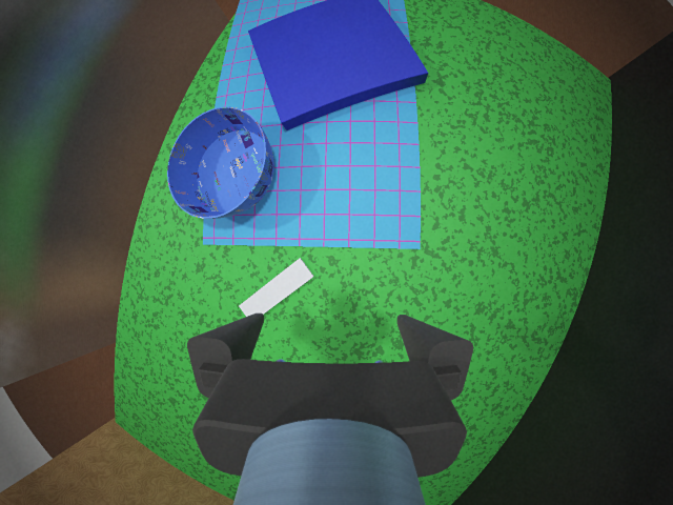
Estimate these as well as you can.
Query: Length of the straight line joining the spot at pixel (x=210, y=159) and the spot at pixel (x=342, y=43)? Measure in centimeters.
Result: about 25.8 cm
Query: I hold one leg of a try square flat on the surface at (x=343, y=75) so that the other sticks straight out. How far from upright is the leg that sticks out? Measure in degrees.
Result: about 0 deg
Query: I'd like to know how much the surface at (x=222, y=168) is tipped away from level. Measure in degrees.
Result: about 0 deg
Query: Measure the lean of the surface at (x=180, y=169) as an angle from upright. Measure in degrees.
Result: about 8 deg
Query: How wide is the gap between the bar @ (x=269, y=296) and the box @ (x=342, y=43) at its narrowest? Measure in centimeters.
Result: about 18.0 cm
